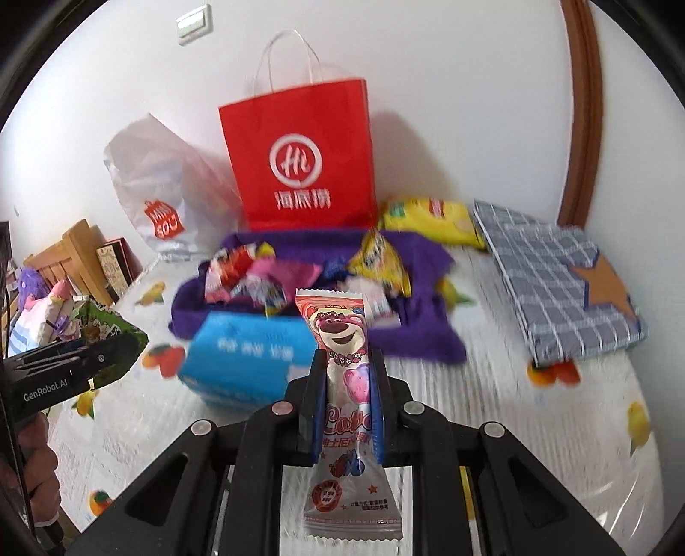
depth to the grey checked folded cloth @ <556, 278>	12.2in
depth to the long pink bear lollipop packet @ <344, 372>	4.2in
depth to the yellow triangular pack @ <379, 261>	12.0in
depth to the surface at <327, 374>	4.1in
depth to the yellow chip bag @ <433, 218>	16.5in
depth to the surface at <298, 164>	14.2in
